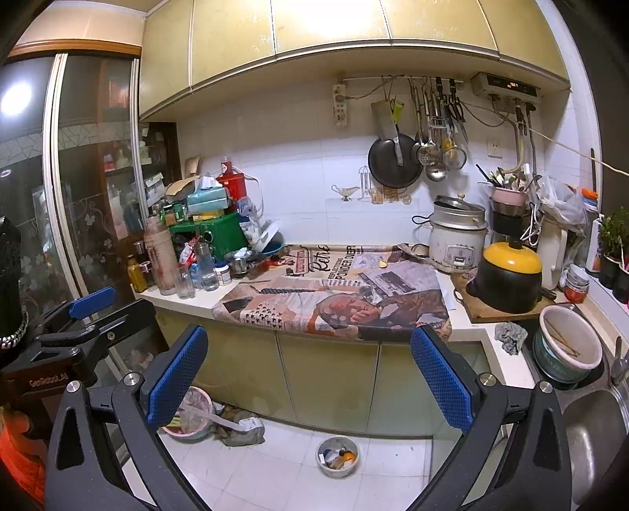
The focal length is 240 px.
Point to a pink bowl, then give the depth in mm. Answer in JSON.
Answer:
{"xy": [188, 411], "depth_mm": 933}

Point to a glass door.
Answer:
(90,196)

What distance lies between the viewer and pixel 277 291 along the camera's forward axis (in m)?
0.846

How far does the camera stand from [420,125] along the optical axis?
2.487 feet

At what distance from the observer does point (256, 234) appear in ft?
3.449

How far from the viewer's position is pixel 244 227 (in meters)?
1.048

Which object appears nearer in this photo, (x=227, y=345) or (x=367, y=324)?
(x=367, y=324)

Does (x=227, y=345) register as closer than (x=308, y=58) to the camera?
No

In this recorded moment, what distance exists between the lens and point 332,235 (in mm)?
1133

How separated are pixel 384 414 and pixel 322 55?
1333mm

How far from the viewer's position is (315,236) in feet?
3.802

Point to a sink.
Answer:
(598,432)

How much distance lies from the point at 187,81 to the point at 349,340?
1158 millimetres

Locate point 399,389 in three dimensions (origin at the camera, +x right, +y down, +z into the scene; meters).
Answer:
(0.316, 0.445, 0.701)

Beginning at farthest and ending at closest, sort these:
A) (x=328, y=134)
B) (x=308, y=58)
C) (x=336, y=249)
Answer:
(x=336, y=249)
(x=328, y=134)
(x=308, y=58)

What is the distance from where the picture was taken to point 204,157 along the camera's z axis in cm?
115.0

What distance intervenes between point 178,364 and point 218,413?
1.307 m

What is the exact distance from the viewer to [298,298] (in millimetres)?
783

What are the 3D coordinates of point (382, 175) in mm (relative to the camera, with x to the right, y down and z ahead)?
(302, -342, 901)

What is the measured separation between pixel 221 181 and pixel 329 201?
528 mm
